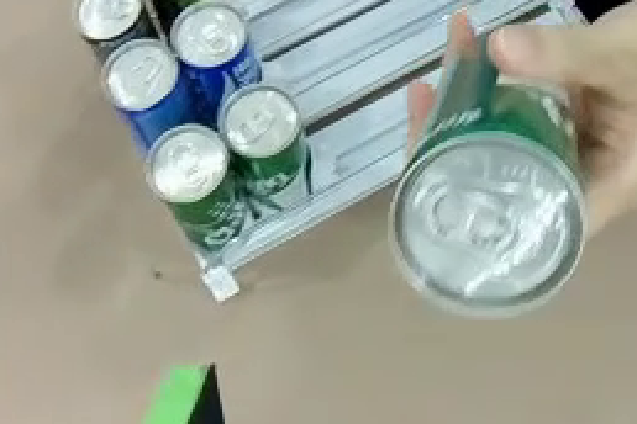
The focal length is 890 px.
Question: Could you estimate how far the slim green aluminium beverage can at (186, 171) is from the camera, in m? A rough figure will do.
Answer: About 0.54 m.

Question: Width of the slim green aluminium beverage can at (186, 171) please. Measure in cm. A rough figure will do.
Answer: About 5 cm.

